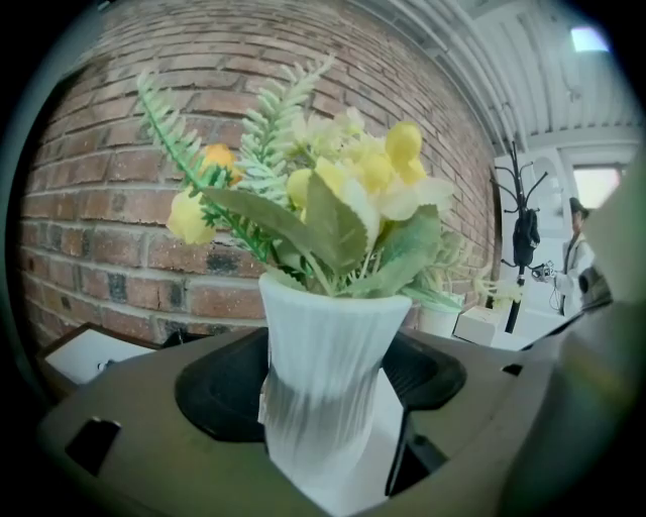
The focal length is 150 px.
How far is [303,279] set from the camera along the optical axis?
0.194 feet

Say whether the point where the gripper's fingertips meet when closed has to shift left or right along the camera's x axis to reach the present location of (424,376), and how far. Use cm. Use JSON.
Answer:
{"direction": "right", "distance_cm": 3.2}

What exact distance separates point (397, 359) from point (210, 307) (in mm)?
221

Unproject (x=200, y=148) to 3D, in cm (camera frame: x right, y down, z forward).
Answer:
(-17.0, -14.8, 14.6)

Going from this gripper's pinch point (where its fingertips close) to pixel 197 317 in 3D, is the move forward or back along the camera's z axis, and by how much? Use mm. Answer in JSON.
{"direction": "forward", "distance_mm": 55}

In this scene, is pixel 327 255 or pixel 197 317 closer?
pixel 327 255

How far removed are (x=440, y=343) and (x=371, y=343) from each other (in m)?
0.033

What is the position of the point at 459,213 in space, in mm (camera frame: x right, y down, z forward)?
(491, -161, 437)

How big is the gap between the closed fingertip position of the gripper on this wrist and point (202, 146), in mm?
272

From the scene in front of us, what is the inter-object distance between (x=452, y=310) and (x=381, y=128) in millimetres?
403

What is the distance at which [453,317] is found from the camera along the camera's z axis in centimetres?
23.6

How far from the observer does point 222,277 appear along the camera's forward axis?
17.8cm

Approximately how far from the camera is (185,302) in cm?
15.7

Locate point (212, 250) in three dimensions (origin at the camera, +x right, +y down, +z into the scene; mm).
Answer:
(-145, -9, 171)

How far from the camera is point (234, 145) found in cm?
16.5

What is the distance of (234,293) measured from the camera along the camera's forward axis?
0.186 meters

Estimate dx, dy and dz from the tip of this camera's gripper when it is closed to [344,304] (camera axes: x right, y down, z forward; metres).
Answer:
(-0.002, -0.039, -0.065)

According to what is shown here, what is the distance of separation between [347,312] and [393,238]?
33 millimetres

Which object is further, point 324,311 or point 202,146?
point 202,146

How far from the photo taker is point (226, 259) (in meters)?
0.179

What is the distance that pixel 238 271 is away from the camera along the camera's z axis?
0.611 ft

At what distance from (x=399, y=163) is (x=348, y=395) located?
0.105 meters

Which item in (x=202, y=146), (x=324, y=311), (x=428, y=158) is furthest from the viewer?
(x=428, y=158)

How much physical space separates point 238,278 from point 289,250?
0.552ft

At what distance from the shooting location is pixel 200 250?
164 millimetres

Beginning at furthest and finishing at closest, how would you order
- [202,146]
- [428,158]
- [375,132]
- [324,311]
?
1. [428,158]
2. [375,132]
3. [202,146]
4. [324,311]

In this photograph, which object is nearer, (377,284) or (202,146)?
(377,284)
